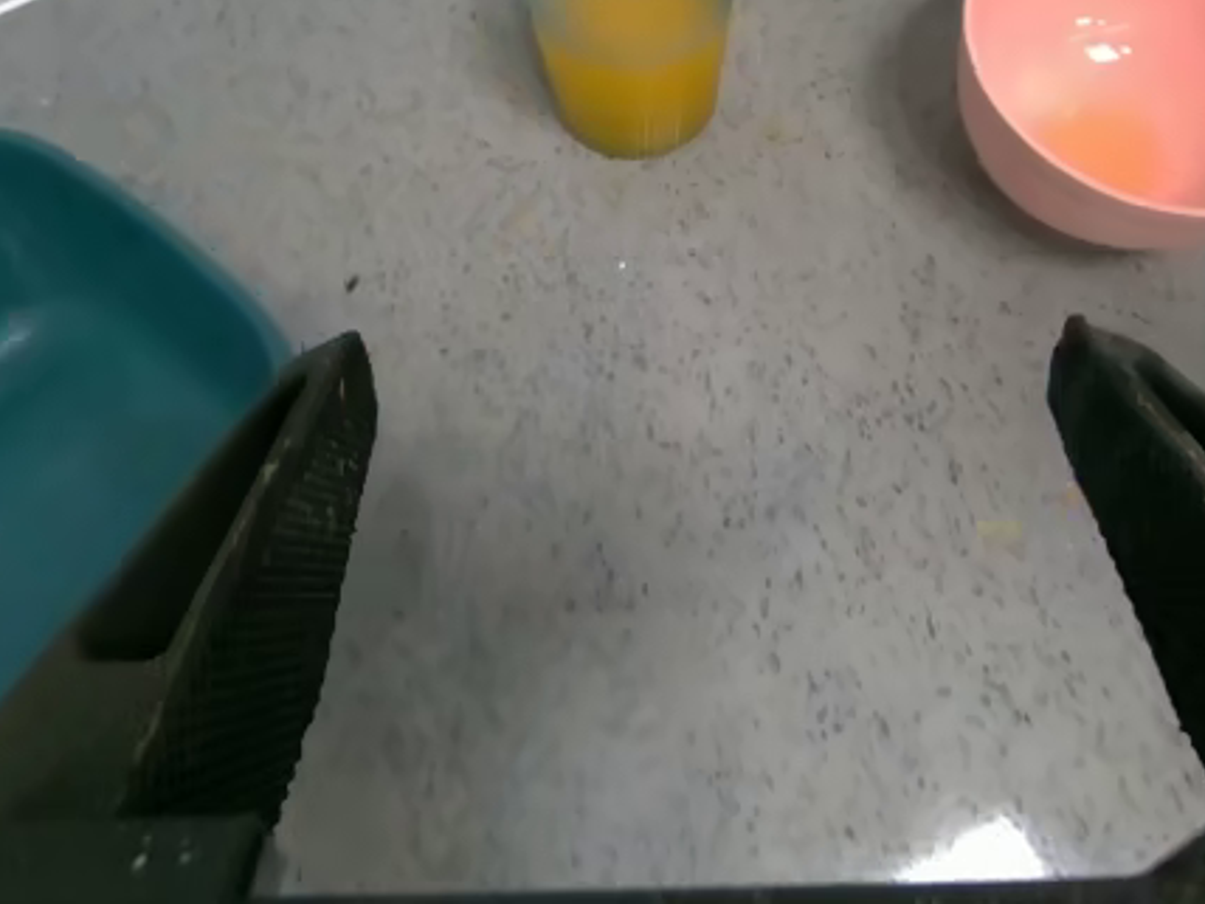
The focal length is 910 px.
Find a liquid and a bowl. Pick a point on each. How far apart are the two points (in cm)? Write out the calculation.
Liquid: at (1102, 142), depth ~ 37.3 cm
Bowl: at (1178, 77), depth ~ 36.6 cm
Offset in the image plane ~ 3.7 cm
Depth offset = 37.3 - 36.6 = 0.7 cm
Distance = sqrt(offset in the image plane**2 + depth offset**2) = sqrt(3.7**2 + 0.7**2) = 3.8 cm
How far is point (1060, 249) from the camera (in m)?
0.37
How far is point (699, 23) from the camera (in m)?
0.31
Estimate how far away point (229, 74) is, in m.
0.41
